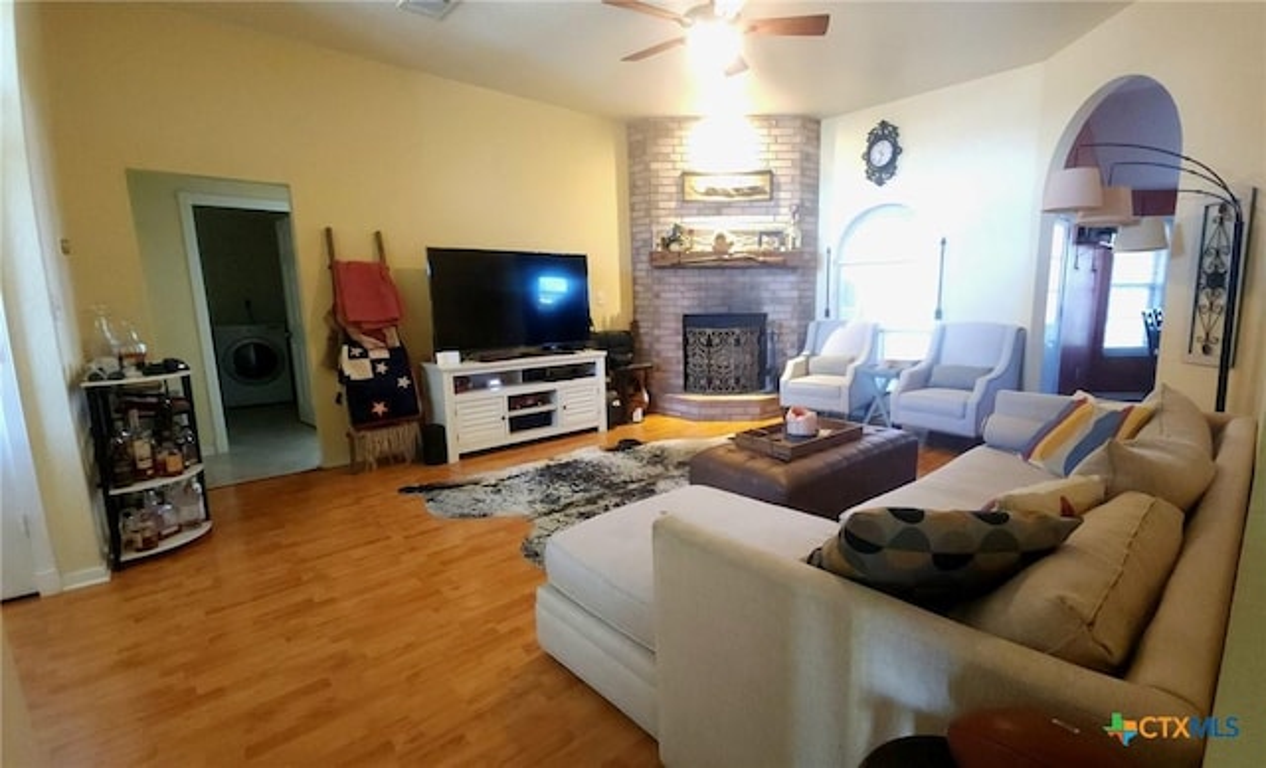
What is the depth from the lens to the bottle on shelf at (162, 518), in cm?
260.9
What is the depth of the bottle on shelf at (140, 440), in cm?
250.8
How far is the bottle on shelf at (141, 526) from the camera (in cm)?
250.2
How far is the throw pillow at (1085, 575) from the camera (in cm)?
82.0
